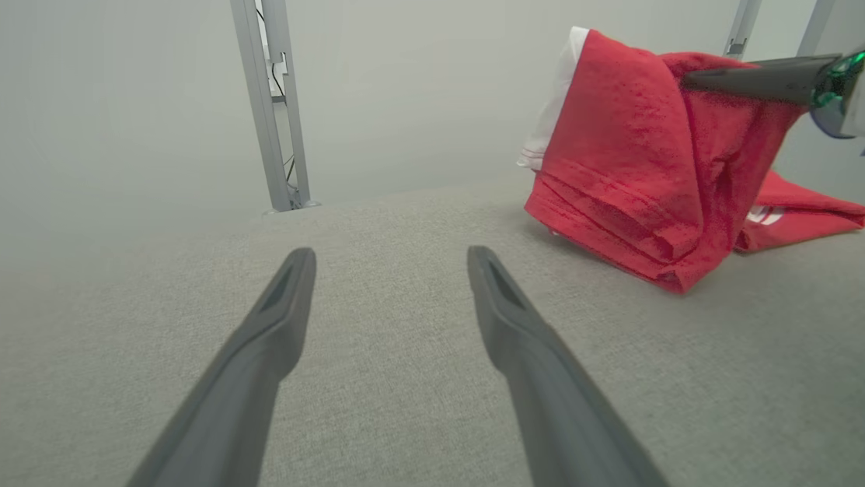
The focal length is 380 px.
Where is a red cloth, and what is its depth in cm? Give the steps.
Position in the image: (663, 148)
Opposite edges: (600, 256), (705, 54)
Apparent size = √((705 − 600)² + (256 − 54)²) = 228 px
True size ≈ 15.6 cm
Depth = focal length × true size ÷ apparent size = 380 × 15.6 ÷ 228 = 26.0 cm
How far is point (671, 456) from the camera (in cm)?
17.7
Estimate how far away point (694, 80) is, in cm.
25.4
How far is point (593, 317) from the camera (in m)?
0.251
